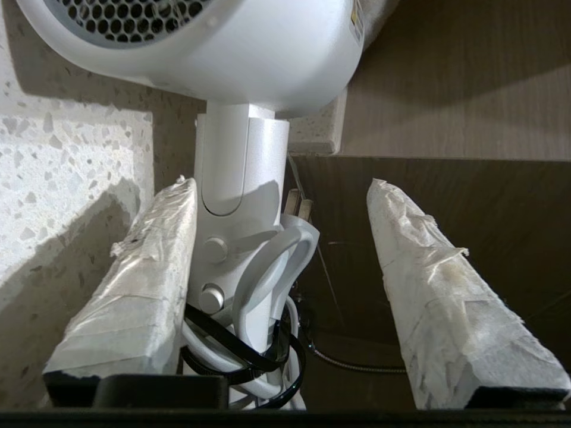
- The hair dryer seen at 233,179 is how far from the camera?
- ~13.9 cm.
- Point 112,197 is how far from the camera?
- ~12.7 cm.
- Point 422,156 is how far from the camera?
- ~30.1 cm.
- Point 246,252 is how far from the camera?
- ~14.1 cm.
- Point 393,166 is how far from the camera?
- ~31.5 cm.
- Point 555,21 is how far from the camera?
- ~32.0 cm.
- From where this photo was taken, how far away is point 369,128?
- ~31.7 cm.
- How far away from the viewer does point 558,177 sit?
- ~29.6 cm.
